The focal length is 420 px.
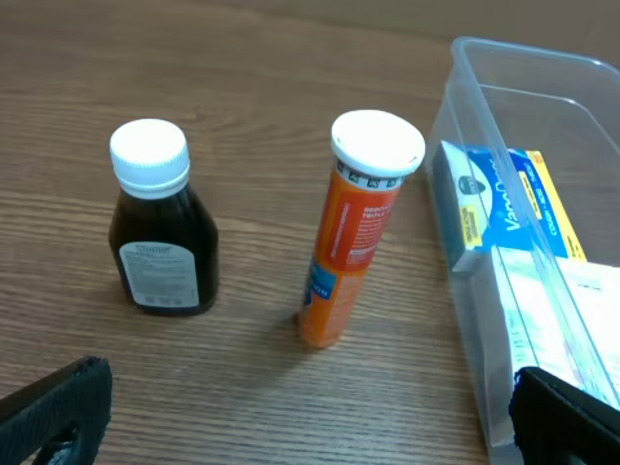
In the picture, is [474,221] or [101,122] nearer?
[474,221]

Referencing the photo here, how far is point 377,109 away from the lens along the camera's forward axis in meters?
0.42

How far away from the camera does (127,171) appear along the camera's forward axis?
0.535 ft

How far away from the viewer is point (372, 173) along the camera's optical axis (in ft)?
0.46

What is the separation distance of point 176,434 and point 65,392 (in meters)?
0.14

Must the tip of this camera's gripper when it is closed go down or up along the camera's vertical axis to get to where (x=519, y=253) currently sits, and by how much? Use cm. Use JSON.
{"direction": "up", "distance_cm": 2.2}

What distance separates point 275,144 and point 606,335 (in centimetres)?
26.5

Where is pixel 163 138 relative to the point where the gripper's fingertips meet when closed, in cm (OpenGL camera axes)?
(-5.8, 7.2, -7.4)

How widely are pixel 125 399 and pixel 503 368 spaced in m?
0.19

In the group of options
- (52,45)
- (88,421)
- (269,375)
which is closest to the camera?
(88,421)

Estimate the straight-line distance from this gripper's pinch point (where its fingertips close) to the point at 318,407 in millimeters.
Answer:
133

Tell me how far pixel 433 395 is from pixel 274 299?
105mm

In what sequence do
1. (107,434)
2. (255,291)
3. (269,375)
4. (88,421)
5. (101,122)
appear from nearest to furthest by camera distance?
(88,421) → (107,434) → (269,375) → (255,291) → (101,122)

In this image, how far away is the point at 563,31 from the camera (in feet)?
1.82

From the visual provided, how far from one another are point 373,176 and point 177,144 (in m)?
0.08

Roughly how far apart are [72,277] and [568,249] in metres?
0.31

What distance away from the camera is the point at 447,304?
271 mm

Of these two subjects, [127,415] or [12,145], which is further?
[12,145]

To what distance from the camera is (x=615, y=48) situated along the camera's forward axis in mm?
565

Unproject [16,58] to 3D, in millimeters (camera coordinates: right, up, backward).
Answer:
(-277, 164, -391)

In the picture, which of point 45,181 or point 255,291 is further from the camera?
point 45,181

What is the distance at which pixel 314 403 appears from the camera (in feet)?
0.71

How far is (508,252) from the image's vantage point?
0.24 meters

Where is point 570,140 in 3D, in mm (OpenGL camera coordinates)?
(219, 78, -350)

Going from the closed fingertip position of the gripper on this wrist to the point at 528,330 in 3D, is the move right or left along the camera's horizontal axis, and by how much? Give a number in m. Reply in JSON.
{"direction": "right", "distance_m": 0.115}

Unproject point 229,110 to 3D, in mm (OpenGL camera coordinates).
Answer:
(-73, 111, -382)

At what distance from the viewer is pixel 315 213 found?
30.9cm
